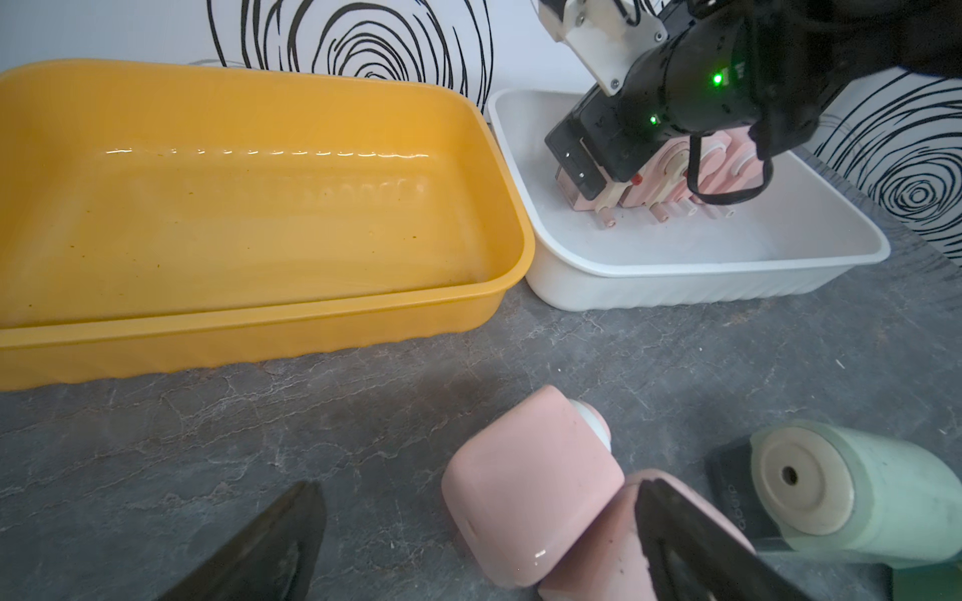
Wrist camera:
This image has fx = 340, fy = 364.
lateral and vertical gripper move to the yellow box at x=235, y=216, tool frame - Left: 21cm and up: 2cm.
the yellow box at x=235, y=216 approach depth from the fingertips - 22cm.
